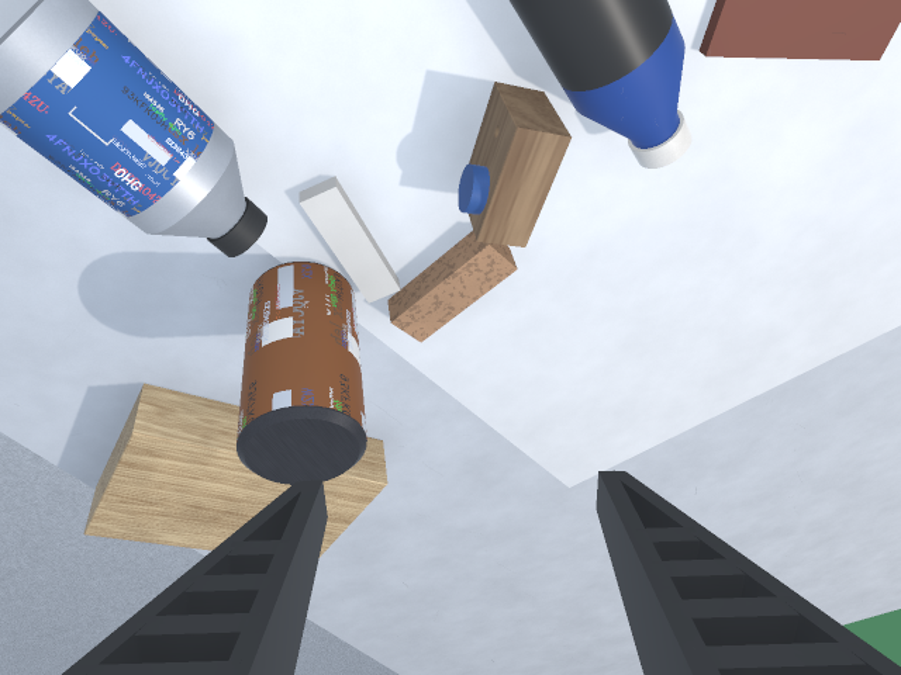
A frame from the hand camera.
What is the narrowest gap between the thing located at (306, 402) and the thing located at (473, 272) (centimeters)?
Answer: 2 centimetres
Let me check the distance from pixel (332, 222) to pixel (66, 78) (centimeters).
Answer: 15 centimetres
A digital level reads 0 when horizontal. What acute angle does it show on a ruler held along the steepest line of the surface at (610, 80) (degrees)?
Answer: 22 degrees
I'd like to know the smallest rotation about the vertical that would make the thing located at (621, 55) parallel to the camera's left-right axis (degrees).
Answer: 54 degrees
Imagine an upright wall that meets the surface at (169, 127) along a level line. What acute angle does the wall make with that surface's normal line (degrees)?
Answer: 56 degrees
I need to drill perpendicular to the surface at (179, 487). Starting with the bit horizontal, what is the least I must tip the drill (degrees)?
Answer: 90 degrees
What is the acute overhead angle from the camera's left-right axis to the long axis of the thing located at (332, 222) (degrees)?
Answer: 69 degrees
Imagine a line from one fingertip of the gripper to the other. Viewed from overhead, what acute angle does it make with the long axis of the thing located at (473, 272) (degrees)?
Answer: 40 degrees
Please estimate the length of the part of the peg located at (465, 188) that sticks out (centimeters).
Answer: 1 centimetre
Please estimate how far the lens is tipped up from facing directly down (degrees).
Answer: 46 degrees
